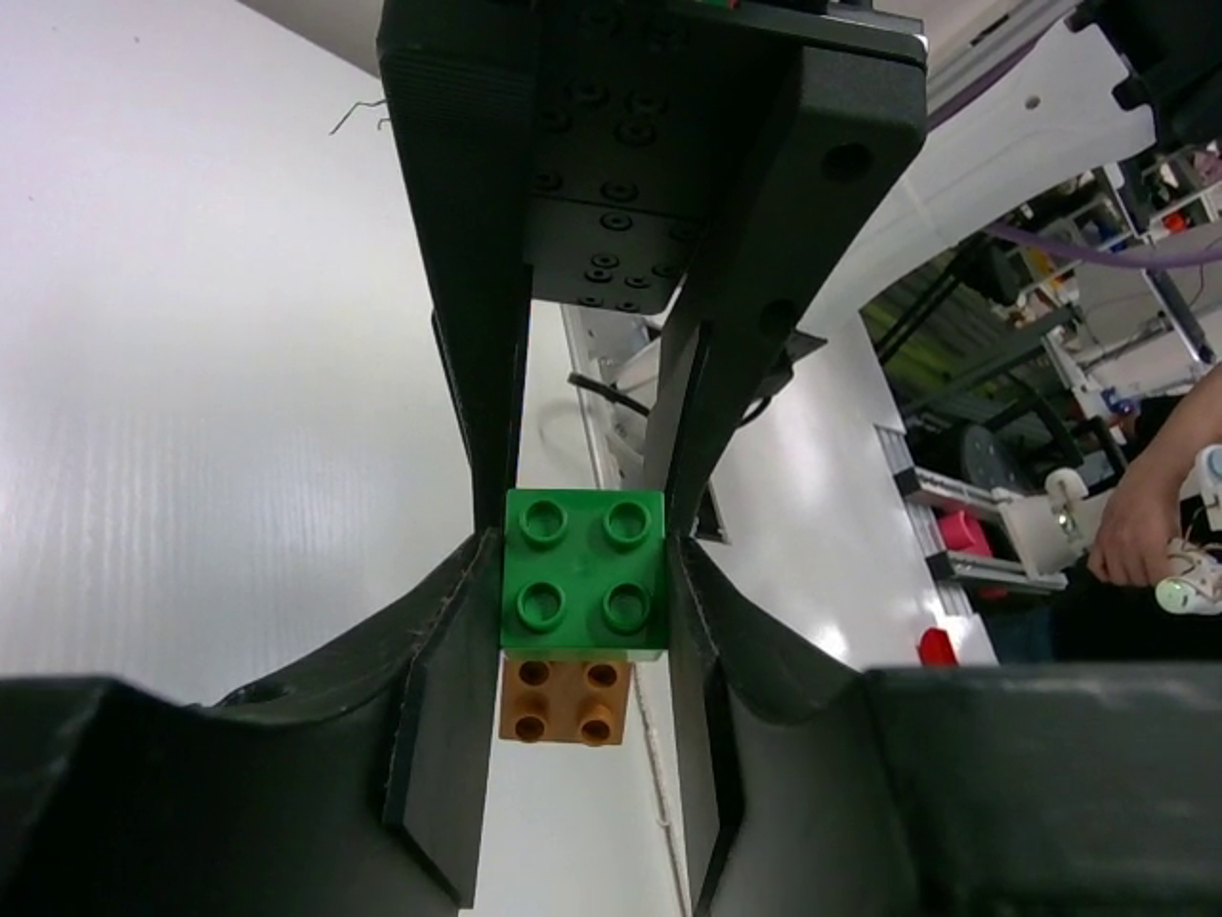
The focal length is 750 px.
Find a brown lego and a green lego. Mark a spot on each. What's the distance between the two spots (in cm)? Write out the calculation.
Brown lego: at (554, 702), depth ≈ 17.2 cm
Green lego: at (583, 587), depth ≈ 14.2 cm
Difference across the image ≈ 3.3 cm
Depth difference = 17.2 - 14.2 = 3.0 cm
Total distance = sqrt(difference across the image^2 + depth difference^2) = sqrt(3.3^2 + 3.0^2) = 4.5 cm
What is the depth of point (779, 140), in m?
0.113
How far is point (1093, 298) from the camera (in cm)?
297.4
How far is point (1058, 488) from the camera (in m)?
1.047
